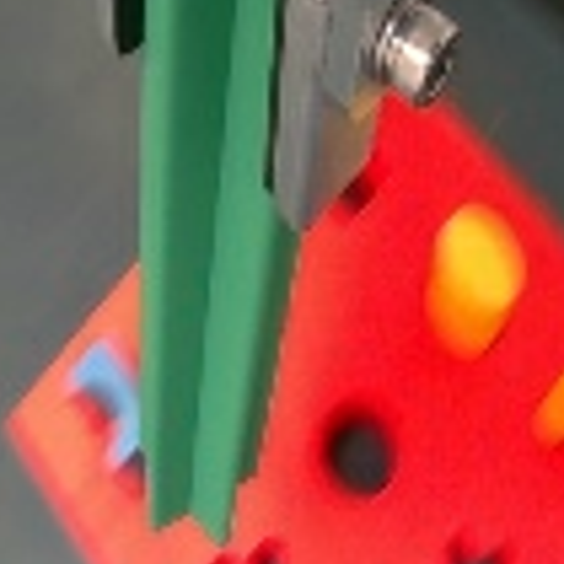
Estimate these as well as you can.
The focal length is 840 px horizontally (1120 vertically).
Point 529,8 lies at roughly 0.475 m from the camera.
Measured in 3D, the distance from point 196,61 to point 335,228 is 0.272 m.
In this photo, of point 196,61 and point 83,292, the more distant one is point 83,292.
